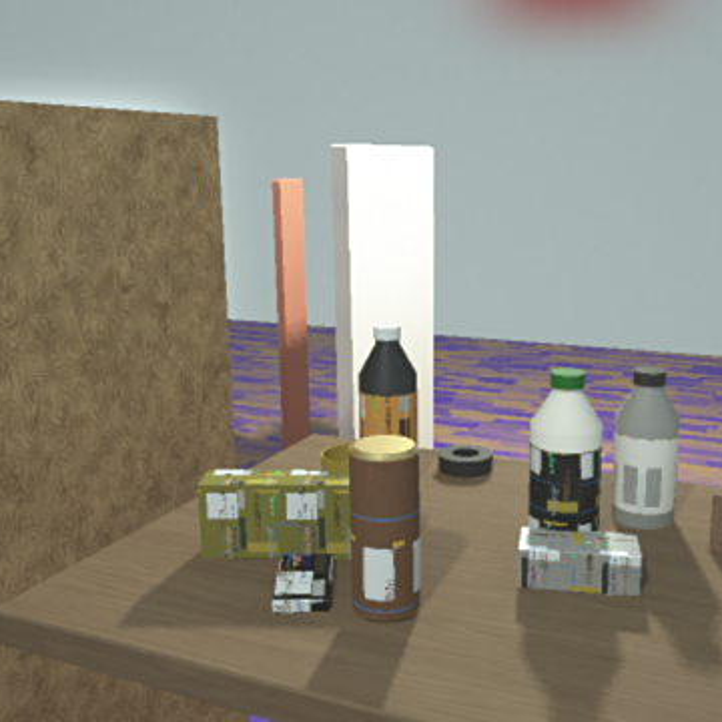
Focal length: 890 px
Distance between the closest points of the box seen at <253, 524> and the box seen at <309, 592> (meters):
0.008
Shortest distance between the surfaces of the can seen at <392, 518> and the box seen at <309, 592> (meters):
0.018
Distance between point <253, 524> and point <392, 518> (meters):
0.177
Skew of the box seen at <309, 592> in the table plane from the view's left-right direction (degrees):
90
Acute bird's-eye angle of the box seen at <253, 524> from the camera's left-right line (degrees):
5
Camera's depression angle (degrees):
12
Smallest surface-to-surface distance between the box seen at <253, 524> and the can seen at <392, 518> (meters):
0.059
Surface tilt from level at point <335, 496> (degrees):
89
